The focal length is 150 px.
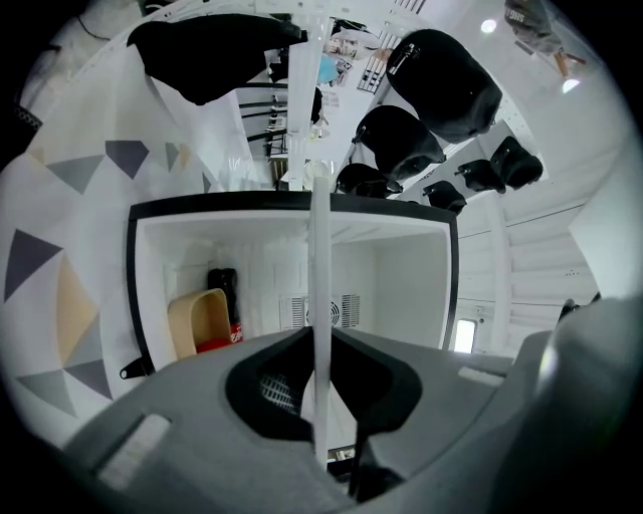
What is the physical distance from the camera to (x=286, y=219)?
0.147m

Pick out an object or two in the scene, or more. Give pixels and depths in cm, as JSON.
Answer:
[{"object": "black bottle", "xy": [223, 286], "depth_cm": 26.4}, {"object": "fridge", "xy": [402, 282], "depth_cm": 27.1}, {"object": "tan scoop", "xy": [196, 322], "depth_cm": 20.0}]

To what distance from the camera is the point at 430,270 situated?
20.8 cm

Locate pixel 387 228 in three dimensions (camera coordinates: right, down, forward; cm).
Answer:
(8.4, -3.4, 19.1)

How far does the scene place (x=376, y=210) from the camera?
0.163 metres

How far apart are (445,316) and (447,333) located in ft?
0.095

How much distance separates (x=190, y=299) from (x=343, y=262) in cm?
30.5

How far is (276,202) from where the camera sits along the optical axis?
0.139 m

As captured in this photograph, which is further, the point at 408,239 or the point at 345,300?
the point at 345,300

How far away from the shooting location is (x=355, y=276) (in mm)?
366

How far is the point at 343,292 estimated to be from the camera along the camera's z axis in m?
0.361

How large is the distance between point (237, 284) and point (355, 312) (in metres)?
0.288

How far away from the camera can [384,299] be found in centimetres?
33.0

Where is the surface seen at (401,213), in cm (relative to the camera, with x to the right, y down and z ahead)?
(9.4, -4.9, 16.9)

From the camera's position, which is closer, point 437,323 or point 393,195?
point 437,323

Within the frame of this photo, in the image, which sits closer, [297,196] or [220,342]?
[297,196]

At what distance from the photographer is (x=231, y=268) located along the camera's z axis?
30.2 cm

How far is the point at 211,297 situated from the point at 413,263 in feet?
1.207
